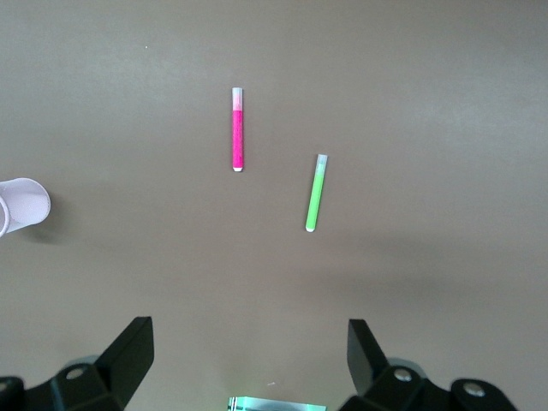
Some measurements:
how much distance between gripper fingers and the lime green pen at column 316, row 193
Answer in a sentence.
It's 0.407 m.
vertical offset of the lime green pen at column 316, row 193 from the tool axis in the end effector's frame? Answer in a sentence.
You'd move 0.037 m up.
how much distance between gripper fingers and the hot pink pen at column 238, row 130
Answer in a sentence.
It's 0.418 m.
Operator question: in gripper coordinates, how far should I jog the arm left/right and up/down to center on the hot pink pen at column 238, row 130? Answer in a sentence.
Move the gripper 0.046 m left and 0.139 m up.
